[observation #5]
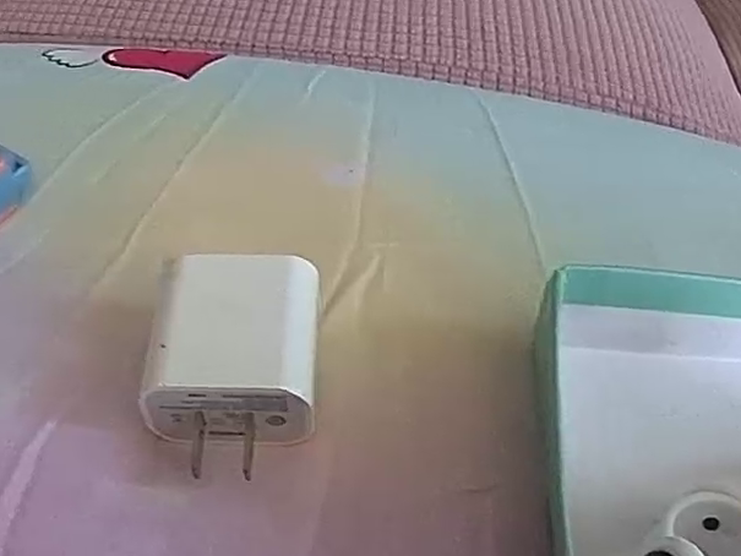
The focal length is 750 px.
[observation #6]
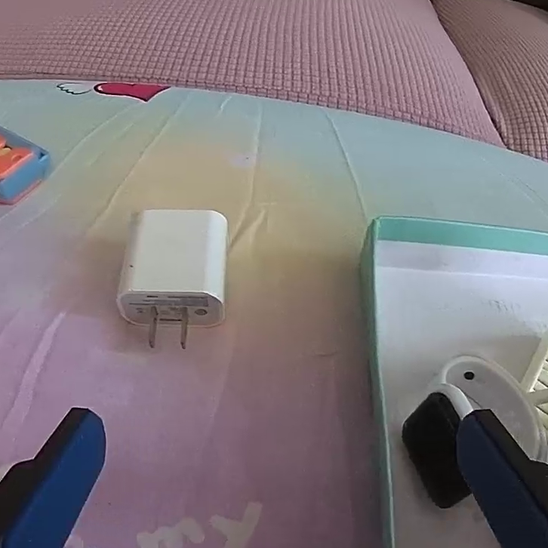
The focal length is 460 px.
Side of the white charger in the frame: left.
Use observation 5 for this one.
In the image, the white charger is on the left.
